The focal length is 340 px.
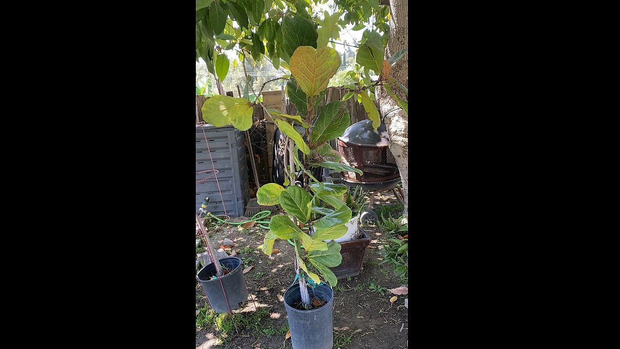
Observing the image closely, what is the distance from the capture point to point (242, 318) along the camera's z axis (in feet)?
8.09

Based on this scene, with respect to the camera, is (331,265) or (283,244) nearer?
(331,265)

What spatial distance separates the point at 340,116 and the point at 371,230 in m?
3.05

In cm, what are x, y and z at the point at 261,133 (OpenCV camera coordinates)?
(-78, -66, 547)

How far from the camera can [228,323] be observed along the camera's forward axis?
94.1 inches

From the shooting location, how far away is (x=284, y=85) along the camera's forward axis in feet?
17.0

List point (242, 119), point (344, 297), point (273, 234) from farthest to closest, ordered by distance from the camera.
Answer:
point (344, 297) > point (273, 234) > point (242, 119)

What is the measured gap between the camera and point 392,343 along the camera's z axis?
2189 millimetres

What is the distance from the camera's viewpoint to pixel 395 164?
3677mm

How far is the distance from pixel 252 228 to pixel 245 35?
111 inches

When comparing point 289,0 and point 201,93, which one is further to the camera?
point 201,93

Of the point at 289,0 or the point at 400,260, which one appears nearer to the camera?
the point at 289,0

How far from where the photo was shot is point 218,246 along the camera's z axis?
3610 mm

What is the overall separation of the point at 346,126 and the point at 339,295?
2.01m

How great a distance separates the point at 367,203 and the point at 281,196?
333 cm

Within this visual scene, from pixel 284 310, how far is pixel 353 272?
2.33 feet

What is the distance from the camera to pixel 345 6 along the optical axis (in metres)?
2.61

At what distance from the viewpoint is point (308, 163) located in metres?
1.13

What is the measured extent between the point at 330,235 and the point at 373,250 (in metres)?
2.39

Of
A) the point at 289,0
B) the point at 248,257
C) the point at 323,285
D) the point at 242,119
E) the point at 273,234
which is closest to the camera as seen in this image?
the point at 242,119

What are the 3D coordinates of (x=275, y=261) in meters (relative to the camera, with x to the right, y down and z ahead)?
(-0.34, 0.85, 3.30)

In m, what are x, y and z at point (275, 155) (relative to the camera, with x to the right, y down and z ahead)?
(-0.51, -0.27, 4.97)

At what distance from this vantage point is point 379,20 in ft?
9.46
